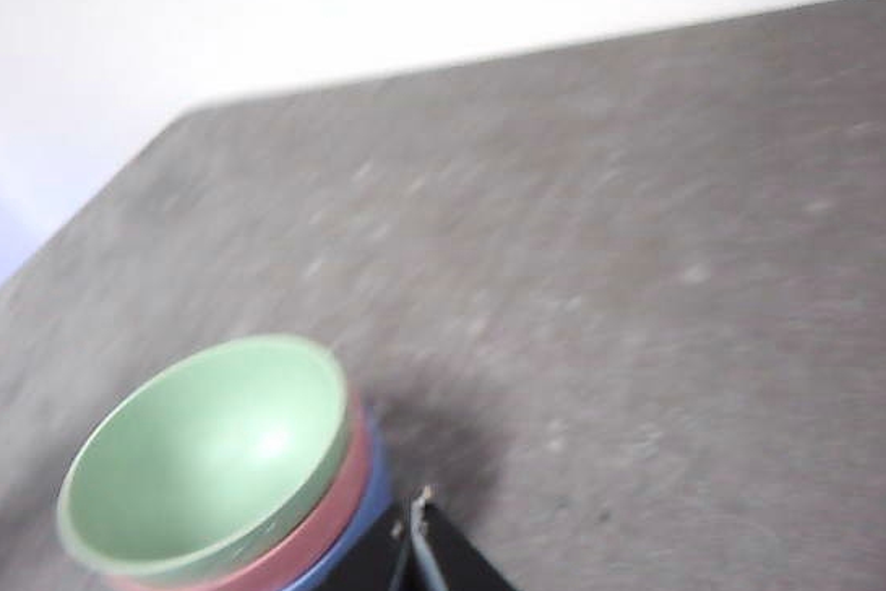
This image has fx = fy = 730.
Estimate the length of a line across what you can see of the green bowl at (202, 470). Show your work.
Physical size ≈ 14.2 cm
Opposite edges: (74, 554), (342, 375)
Apparent size = sqrt((342 - 74)^2 + (554 - 375)^2) = 322 px
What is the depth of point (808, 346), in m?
0.40
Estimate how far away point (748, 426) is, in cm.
38.0
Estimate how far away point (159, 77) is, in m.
1.02
